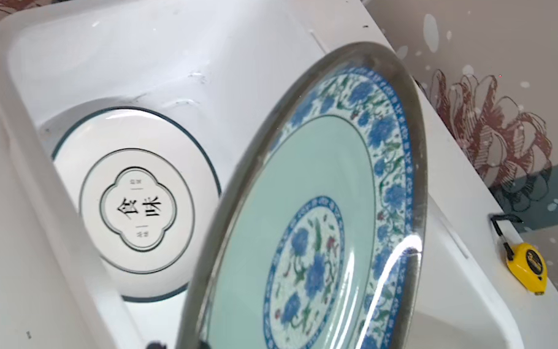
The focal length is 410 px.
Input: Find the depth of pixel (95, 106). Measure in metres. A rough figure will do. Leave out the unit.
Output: 0.39
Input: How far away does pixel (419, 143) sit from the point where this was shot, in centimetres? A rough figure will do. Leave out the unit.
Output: 19
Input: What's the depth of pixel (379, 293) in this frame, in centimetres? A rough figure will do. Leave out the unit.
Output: 20
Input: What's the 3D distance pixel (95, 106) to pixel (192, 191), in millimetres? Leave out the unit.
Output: 131
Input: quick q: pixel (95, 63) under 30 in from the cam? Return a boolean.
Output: True
